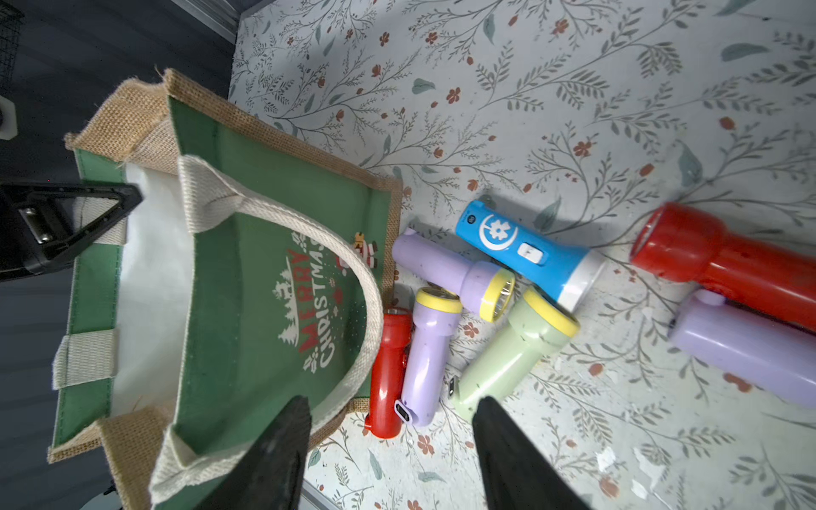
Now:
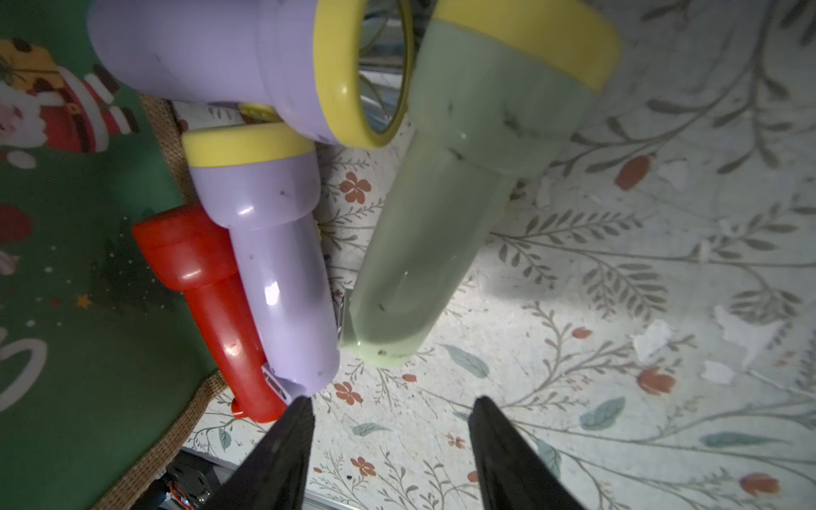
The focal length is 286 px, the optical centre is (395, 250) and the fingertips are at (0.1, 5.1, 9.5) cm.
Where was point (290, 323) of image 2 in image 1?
[425, 381]
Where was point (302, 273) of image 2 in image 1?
[439, 360]
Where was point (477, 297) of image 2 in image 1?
[519, 405]
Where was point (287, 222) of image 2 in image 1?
[444, 335]
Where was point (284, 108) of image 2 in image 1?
[464, 299]
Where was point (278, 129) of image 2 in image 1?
[457, 303]
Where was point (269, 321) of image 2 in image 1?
[415, 377]
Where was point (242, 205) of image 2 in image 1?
[430, 322]
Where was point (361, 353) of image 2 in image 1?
[457, 408]
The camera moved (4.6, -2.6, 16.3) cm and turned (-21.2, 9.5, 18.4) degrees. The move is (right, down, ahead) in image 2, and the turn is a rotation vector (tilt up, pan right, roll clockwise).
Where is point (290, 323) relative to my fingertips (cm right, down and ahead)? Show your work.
In image 1: (425, 381)
Lens distortion: small
With the camera's turn undone = (425, 381) rotated by (21.2, -9.5, -18.4) degrees = (397, 261)
Disparity in x = 397 - 290 = 107 px
Pixels from centre = 397 - 395 = 2 px
Depth = (focal length * move right - pixels from centre * move ahead) / disparity = (286 * 4.6 - 2 * 16.3) / 107 = (1315.6 - 32.6) / 107 = 1283 / 107 = 12.0 cm
Right of the camera ≈ -4.4 cm
Down from the camera ≈ 2.9 cm
From the fingertips = (right, down, depth) - fingertips = (-4.4, 2.9, 12.0) - (0.1, 5.1, 9.5) = (-4.5, -2.2, 2.5) cm
Is that point where the fingertips would close? no
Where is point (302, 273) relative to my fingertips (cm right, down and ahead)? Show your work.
In image 1: (439, 360)
Lens distortion: small
With the camera's turn undone = (439, 360) rotated by (21.2, -9.5, -18.4) degrees = (404, 239)
Disparity in x = 404 - 302 = 102 px
Pixels from centre = 404 - 395 = 9 px
Depth = (focal length * move right - pixels from centre * move ahead) / disparity = (286 * 4.6 - 9 * 16.3) / 102 = (1315.6 - 146.7) / 102 = 1168.9 / 102 = 11.5 cm
Right of the camera = (x - centre x) * depth / focal length = (302 - 395) * 11.5 / 286 = -3.7 cm
Down from the camera = (y - centre y) * depth / focal length = (273 - 250) * 11.5 / 286 = 0.9 cm
From the fingertips = (right, down, depth) - fingertips = (-3.7, 0.9, 11.5) - (0.1, 5.1, 9.5) = (-3.8, -4.2, 2.0) cm
Is that point where the fingertips would close? no
